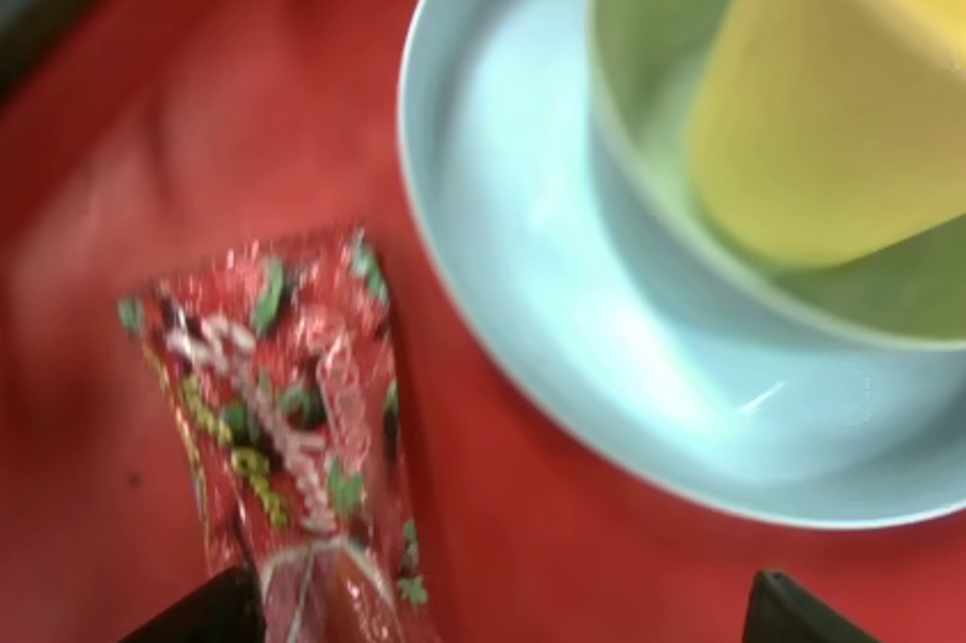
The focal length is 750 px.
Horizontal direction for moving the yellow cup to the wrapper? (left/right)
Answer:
left
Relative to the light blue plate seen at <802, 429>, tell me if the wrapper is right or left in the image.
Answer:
left
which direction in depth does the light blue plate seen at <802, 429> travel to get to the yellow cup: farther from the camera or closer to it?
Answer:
closer
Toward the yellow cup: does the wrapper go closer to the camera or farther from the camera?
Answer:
closer
